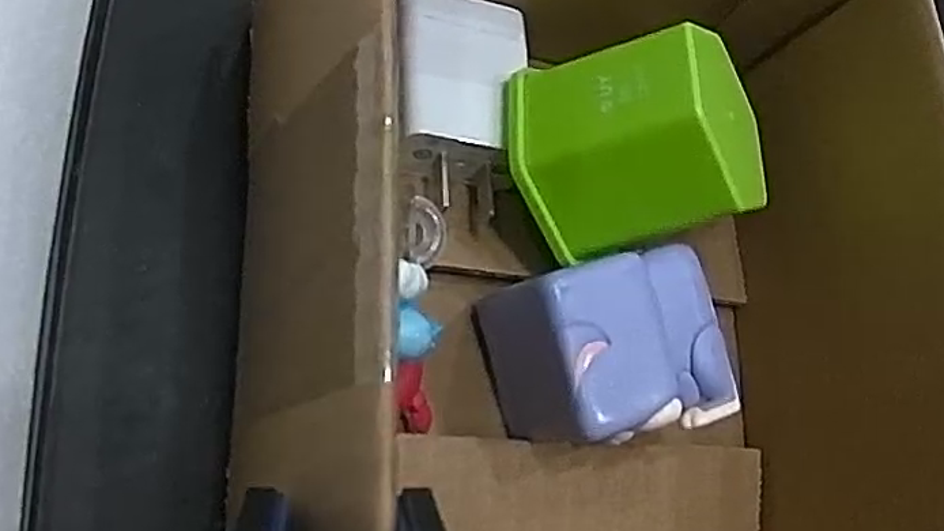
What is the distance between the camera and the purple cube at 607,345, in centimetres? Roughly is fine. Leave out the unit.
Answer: 22
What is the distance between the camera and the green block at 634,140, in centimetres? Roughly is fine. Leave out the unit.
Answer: 22
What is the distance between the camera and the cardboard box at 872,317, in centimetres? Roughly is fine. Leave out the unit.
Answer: 23
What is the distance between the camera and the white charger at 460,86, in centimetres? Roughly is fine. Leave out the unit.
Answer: 25
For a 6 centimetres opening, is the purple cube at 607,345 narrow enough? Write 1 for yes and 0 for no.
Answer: 1
